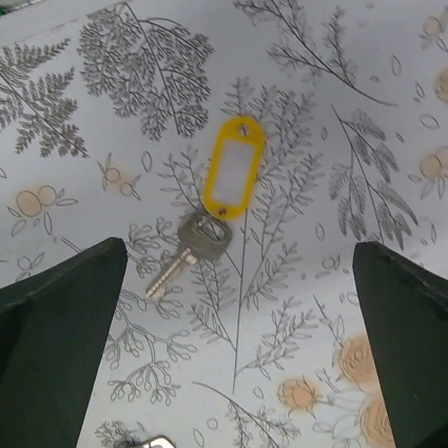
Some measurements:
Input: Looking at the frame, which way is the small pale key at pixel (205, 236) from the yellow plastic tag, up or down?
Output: down
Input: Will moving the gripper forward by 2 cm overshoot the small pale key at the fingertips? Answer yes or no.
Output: No.
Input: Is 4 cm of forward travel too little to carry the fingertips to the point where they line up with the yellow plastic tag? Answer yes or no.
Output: Yes.
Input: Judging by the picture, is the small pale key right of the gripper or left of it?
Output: left
